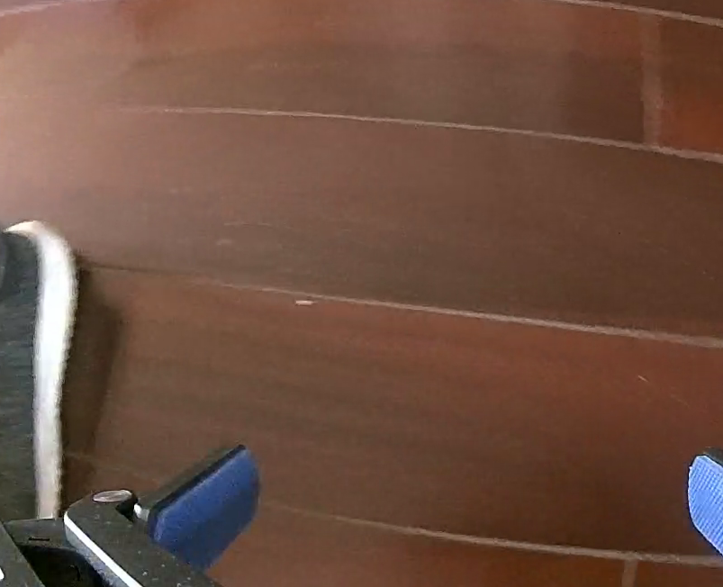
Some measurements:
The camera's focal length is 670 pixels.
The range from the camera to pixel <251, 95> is 0.45 m.
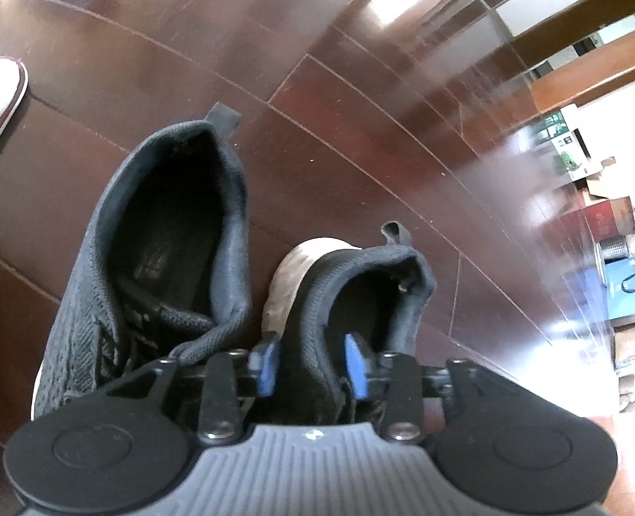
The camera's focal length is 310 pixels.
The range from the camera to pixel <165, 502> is 0.03 m.
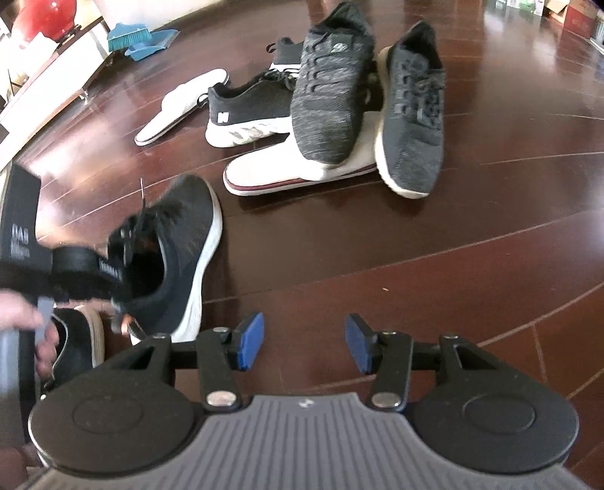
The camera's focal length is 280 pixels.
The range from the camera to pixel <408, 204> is 0.34 m.
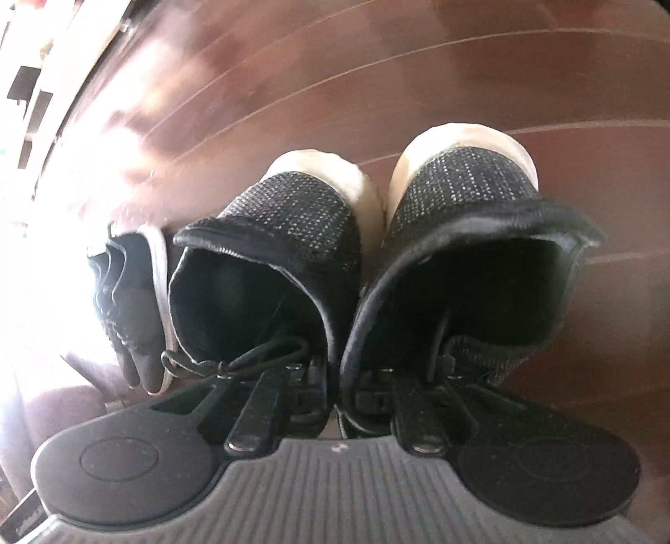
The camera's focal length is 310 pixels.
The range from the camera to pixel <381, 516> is 0.04 m.
